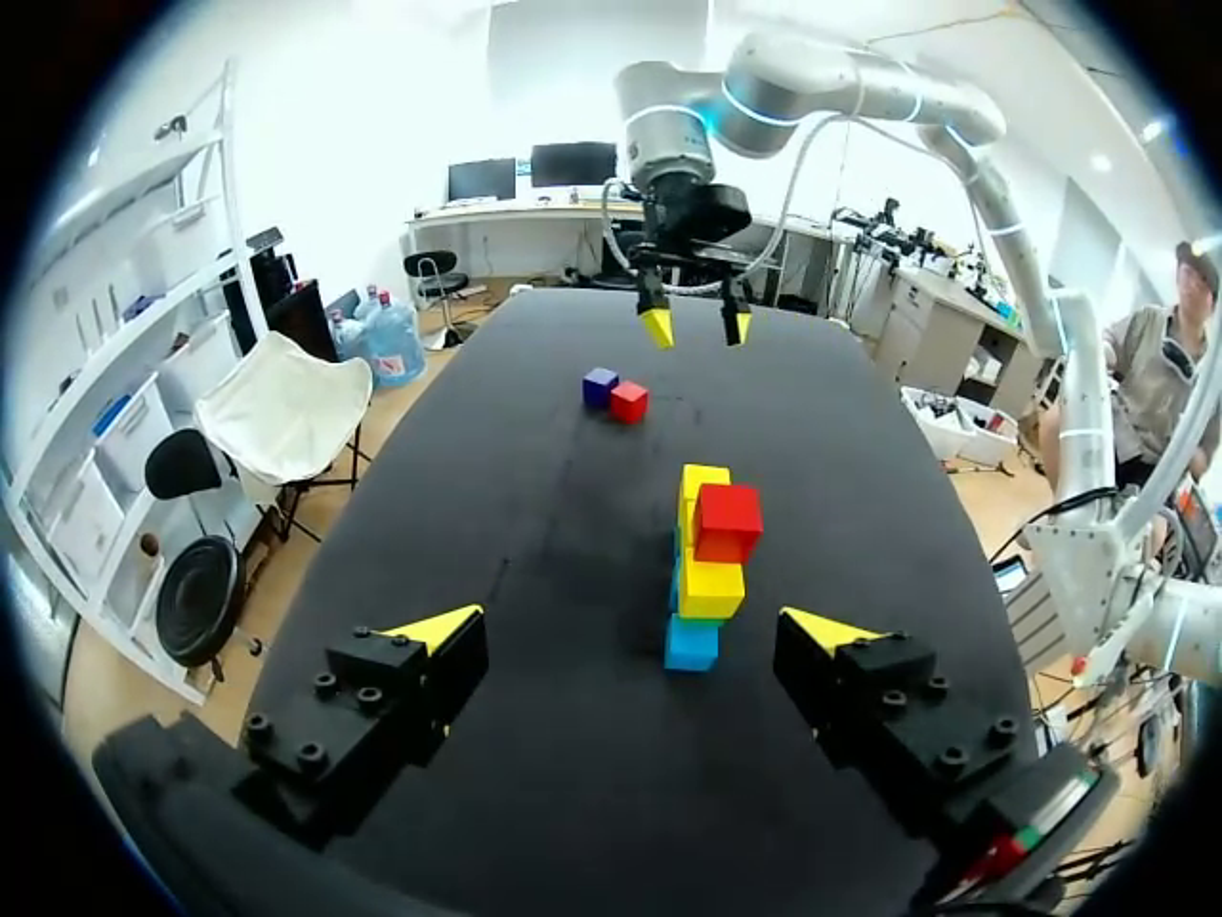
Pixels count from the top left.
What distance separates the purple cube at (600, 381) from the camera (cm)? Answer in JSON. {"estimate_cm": 44.0}
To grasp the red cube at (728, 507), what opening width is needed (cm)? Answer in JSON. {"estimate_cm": 3.5}
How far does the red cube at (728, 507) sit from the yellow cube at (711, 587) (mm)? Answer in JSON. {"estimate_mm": 42}
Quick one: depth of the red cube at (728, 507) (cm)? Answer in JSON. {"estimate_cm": 20.2}
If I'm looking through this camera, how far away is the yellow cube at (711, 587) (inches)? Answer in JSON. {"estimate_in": 7.8}
